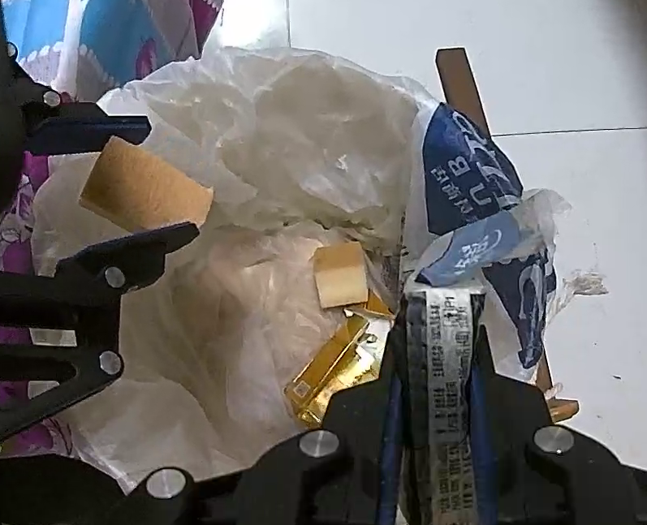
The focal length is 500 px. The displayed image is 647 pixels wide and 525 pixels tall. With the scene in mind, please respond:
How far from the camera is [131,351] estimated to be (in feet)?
0.91

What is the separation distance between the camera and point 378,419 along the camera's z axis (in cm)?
8.7

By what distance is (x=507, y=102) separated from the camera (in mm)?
769

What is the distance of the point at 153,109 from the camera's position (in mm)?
229

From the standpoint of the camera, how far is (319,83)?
0.25 metres

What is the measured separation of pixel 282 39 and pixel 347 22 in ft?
0.40

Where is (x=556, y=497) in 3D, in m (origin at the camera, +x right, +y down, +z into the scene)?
(0.034, 0.037, 0.064)

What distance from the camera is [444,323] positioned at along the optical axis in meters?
0.10

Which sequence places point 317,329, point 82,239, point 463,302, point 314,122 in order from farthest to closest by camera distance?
point 317,329 → point 314,122 → point 82,239 → point 463,302

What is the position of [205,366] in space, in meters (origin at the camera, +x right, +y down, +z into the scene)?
(-0.091, 0.077, 0.363)

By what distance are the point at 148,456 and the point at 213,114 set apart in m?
0.17

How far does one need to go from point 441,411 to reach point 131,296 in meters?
0.24

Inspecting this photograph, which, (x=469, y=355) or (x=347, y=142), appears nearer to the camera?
(x=469, y=355)

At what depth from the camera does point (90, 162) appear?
8.36 inches

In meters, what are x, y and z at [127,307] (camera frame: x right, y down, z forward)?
(-0.118, 0.028, 0.280)

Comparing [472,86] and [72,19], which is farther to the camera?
[472,86]

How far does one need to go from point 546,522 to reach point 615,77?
97.0 cm

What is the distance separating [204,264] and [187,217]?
0.21 meters

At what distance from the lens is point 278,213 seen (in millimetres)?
357

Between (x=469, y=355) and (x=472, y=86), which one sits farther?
(x=472, y=86)

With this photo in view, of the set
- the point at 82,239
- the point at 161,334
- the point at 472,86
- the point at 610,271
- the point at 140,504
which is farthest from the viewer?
the point at 610,271

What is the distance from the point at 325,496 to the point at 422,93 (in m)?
0.20

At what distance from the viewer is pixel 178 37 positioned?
38.9 centimetres
